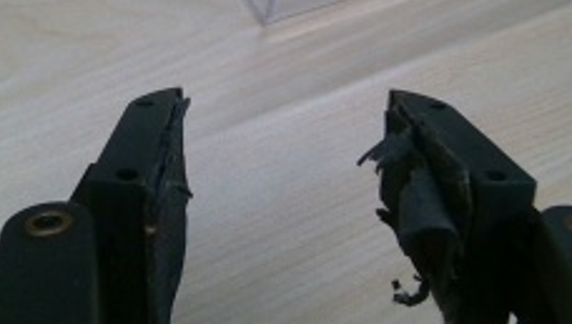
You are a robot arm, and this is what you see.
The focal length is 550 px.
Q: Relative to the camera, is the spot at pixel [442, 164] farther off than the spot at pixel [297, 184]?
[a] Yes [b] No
A: [b] No
Q: Any idea how far the spot at pixel [264, 59] is from the spot at pixel [442, 164]?
[a] 18 centimetres [b] 11 centimetres
A: [b] 11 centimetres
Q: For the spot at pixel [264, 59] and the spot at pixel [518, 247], whose distance to the camera is larger?
[a] the spot at pixel [264, 59] [b] the spot at pixel [518, 247]
A: [a] the spot at pixel [264, 59]
Q: does the spot at pixel [520, 141] sit further than 30 centimetres away from the lens
[a] No [b] Yes
A: [a] No
Q: The spot at pixel [294, 114] is how far from the camera?
[a] 31 centimetres [b] 10 centimetres [c] 17 centimetres
A: [c] 17 centimetres
Q: depth from camera for the spot at pixel [440, 91]
[a] 10 centimetres [b] 19 centimetres
A: [b] 19 centimetres
Q: If I drew a straight line from the spot at pixel [440, 91] to the spot at pixel [297, 184], how long would it be?
[a] 3 centimetres [b] 13 centimetres [c] 2 centimetres [d] 6 centimetres
A: [d] 6 centimetres
